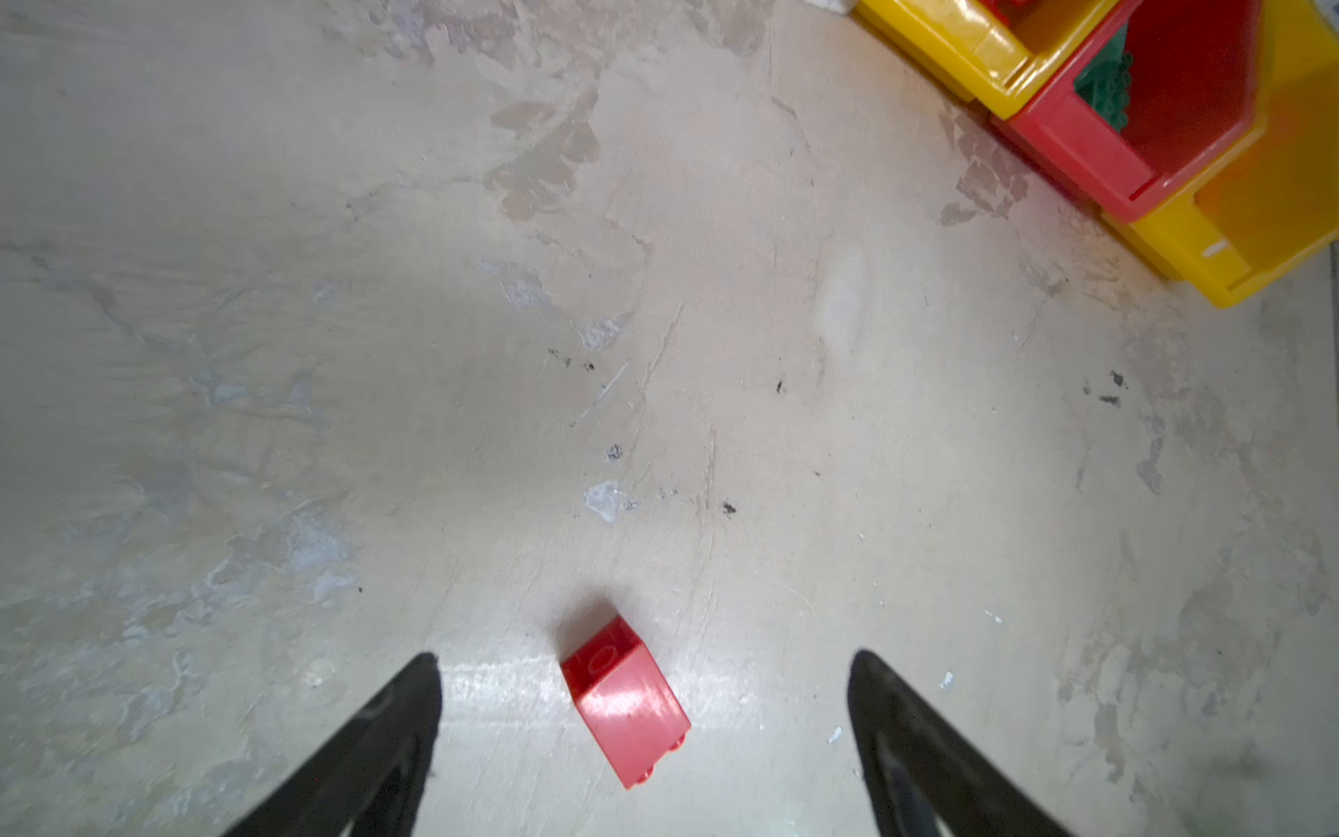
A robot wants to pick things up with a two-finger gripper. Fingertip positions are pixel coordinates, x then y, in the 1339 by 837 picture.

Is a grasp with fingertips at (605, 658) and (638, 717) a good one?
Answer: No

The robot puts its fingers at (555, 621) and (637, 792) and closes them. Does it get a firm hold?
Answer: Yes

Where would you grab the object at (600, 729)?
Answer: [[565, 739], [670, 643]]

